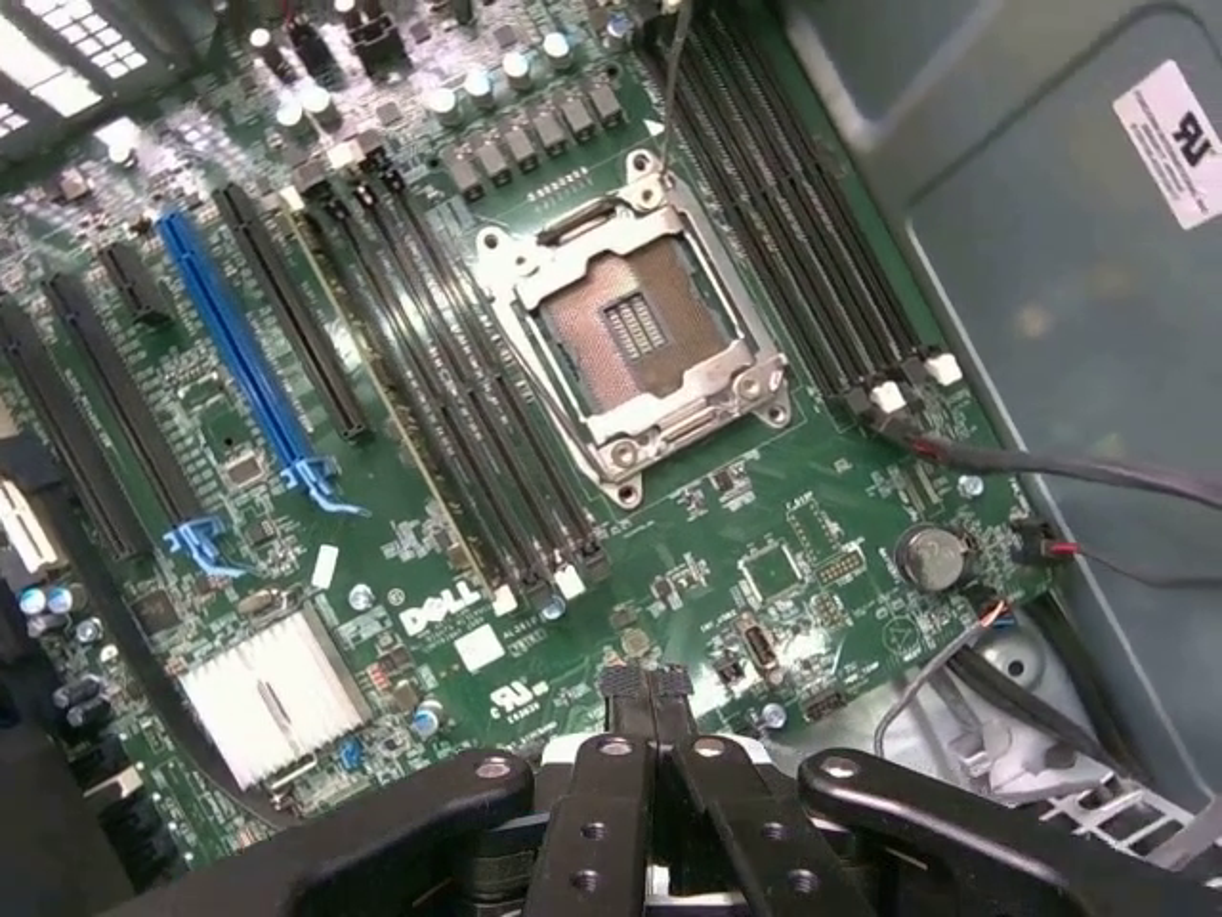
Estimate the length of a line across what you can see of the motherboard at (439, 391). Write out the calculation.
Physical size ≈ 28.4 cm
Opposite edges: (63, 472), (918, 290)
Apparent size = √((918 - 63)² + (472 - 290)²) = 874 px
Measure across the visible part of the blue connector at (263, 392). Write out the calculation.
Physical size ≈ 10.9 cm
Opposite edges: (159, 220), (336, 513)
Apparent size = √((336 - 159)² + (513 - 220)²) = 342 px
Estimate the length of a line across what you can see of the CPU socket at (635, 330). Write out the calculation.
Physical size ≈ 8.4 cm
Opposite edges: (571, 212), (695, 440)
Apparent size = √((695 - 571)² + (440 - 212)²) = 260 px
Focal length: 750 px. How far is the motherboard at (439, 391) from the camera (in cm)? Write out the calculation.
Distance from the camera = focal length · physical size / apparent size = 750 · 28.4 / 874 = 24.4 cm
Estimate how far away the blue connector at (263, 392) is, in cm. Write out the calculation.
Distance from the camera = focal length · physical size / apparent size = 750 · 10.9 / 342 = 23.9 cm
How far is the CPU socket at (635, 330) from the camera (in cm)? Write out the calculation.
Distance from the camera = focal length · physical size / apparent size = 750 · 8.4 / 260 = 24.2 cm
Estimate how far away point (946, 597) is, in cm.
25.3
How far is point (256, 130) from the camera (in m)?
0.245
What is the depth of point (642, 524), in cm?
24.9
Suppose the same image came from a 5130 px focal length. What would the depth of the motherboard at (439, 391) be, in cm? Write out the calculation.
Distance from the camera = focal length · physical size / apparent size = 5130 · 28.4 / 874 = 166.7 cm
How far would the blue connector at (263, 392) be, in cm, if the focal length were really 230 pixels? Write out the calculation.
Distance from the camera = focal length · physical size / apparent size = 230 · 10.9 / 342 = 7.3 cm
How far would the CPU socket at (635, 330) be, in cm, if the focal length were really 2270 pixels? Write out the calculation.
Distance from the camera = focal length · physical size / apparent size = 2270 · 8.4 / 260 = 73.3 cm
